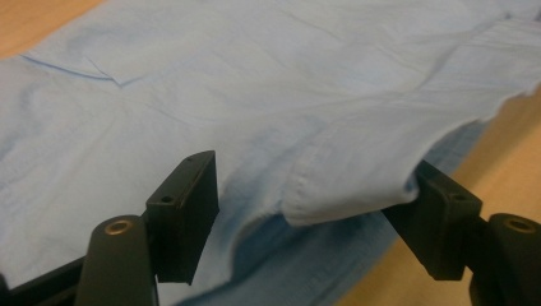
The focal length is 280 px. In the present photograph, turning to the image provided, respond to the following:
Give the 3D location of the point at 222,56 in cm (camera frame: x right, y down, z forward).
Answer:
(-2.9, -5.7, 16.5)

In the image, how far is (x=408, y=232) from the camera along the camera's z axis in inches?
3.28

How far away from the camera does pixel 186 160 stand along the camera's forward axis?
0.091 meters

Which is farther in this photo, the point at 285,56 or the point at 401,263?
the point at 285,56

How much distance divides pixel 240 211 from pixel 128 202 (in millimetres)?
44

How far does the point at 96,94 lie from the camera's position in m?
0.155

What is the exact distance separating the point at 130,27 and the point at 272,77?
0.107 meters

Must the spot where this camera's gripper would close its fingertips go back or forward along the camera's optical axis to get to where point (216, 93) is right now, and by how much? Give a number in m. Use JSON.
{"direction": "forward", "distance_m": 0.033}

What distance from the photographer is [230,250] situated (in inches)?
3.63

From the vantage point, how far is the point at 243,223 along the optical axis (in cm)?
9.5

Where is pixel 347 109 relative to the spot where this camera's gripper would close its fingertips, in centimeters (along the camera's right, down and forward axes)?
(2.4, -2.7, 0.8)

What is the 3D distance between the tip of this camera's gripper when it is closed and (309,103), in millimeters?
35

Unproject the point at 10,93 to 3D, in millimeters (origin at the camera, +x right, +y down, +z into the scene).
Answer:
(-144, -33, 152)

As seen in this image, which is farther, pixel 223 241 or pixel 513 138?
pixel 513 138

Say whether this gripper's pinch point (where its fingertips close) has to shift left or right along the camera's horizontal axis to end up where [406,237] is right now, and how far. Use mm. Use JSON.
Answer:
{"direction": "right", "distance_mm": 32}

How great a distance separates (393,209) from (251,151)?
0.181 feet

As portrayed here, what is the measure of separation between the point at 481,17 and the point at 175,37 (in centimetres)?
18.3

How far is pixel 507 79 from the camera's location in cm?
11.1

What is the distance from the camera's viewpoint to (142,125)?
143mm

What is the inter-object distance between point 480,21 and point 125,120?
205mm

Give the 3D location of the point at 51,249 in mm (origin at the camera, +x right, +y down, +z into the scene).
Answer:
(-77, 34, 96)

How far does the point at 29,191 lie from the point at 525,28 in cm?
26.0

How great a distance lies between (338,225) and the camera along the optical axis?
0.096 m

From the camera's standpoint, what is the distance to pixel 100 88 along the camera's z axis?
0.520ft

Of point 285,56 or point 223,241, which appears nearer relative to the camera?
point 223,241

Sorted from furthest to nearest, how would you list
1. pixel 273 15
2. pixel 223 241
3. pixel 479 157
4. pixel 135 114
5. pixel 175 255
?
pixel 273 15
pixel 135 114
pixel 479 157
pixel 223 241
pixel 175 255

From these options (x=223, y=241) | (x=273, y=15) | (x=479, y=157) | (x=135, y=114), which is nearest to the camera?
(x=223, y=241)
